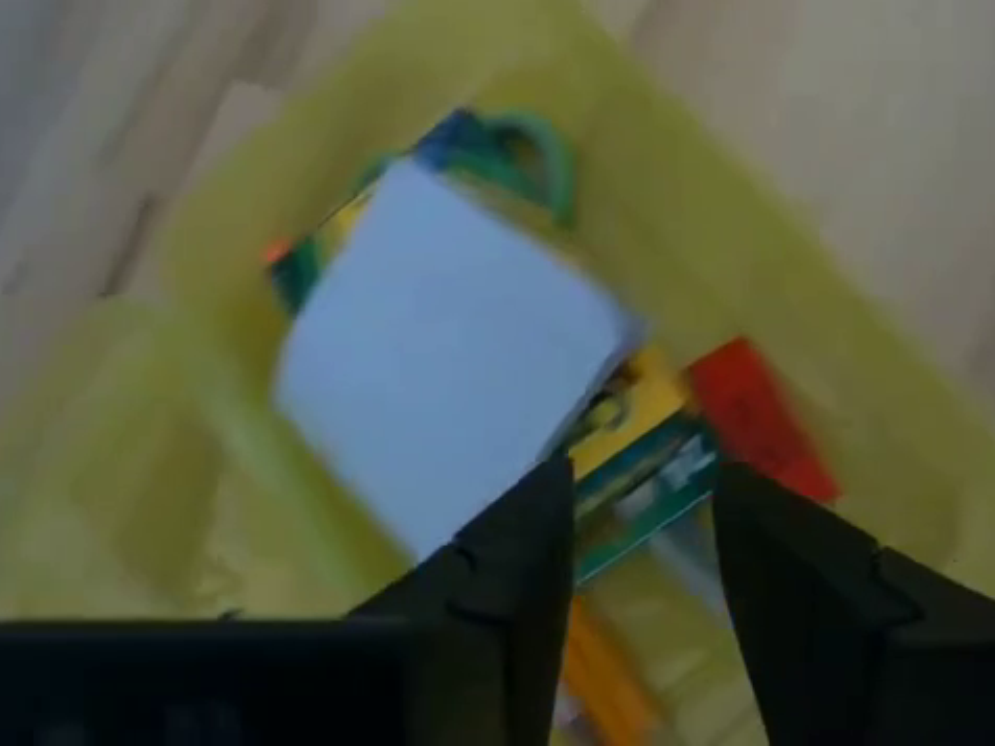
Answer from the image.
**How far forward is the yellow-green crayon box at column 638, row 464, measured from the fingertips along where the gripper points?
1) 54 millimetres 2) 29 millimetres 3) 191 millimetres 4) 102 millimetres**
1

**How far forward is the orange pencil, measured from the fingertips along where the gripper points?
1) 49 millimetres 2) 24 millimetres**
1

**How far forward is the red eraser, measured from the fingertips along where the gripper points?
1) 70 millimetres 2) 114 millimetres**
1

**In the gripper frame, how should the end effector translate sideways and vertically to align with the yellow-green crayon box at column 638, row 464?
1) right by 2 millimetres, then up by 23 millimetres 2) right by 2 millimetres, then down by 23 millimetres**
2

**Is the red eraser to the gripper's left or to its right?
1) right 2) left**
1

